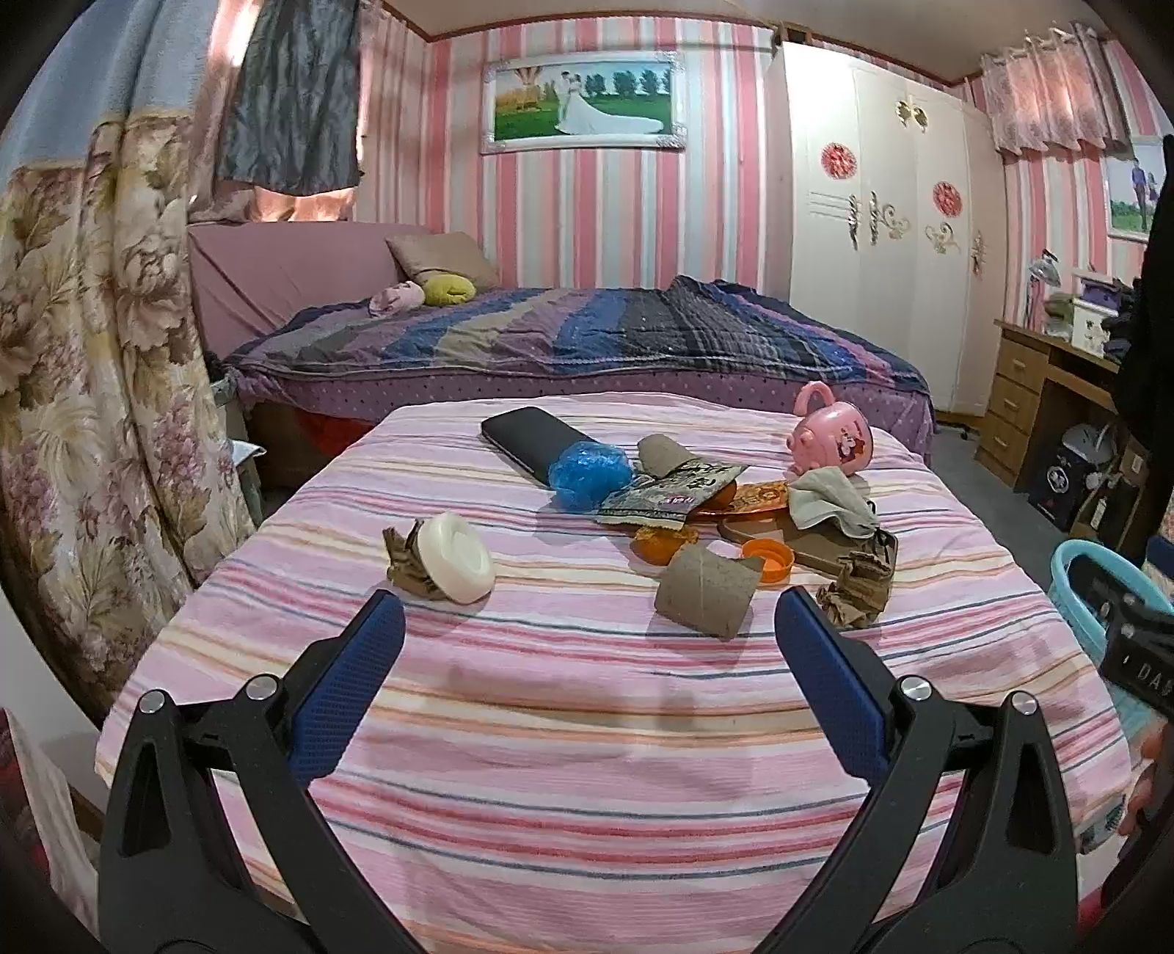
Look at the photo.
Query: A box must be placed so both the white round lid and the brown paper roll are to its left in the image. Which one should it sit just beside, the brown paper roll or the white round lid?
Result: The brown paper roll.
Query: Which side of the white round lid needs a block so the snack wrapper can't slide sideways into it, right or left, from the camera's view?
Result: Right.
